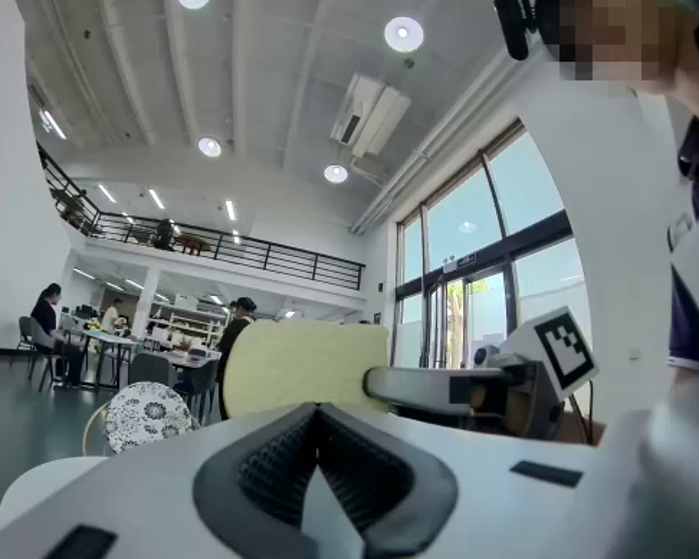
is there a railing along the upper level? yes, a dark railing runs along the upper level.
Straight-line distance, point x=354, y=227 to the point located at x=304, y=368? About 6.00 m.
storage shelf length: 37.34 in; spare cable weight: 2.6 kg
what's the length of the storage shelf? the storage shelf is 37.34 in long.
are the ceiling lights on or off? the ceiling lights are on.
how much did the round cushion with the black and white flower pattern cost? i can't tell what it cost from a photo.
